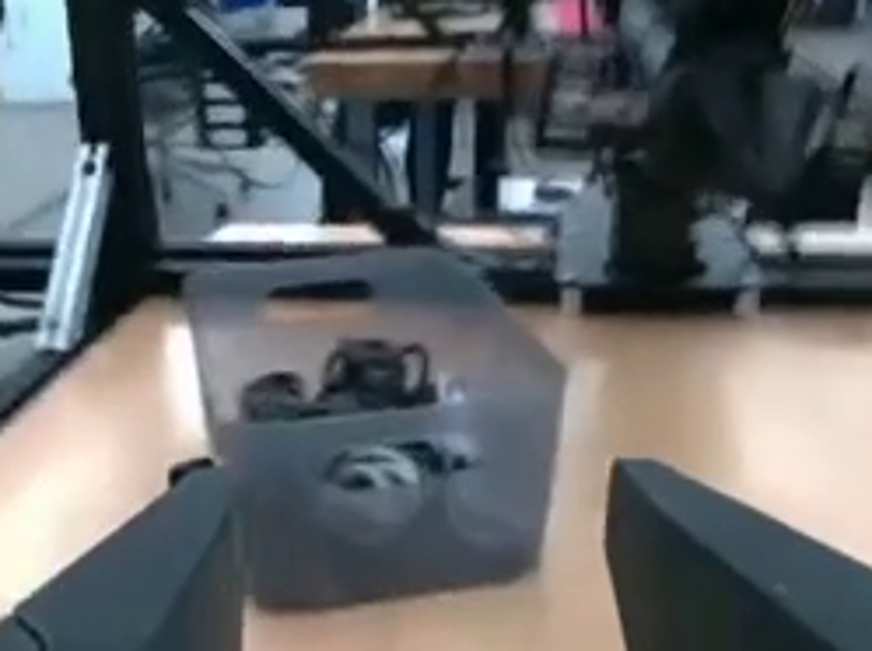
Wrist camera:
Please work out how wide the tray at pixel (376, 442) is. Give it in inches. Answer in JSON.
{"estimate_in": 5.1}
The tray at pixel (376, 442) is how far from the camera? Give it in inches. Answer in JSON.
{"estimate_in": 16.5}
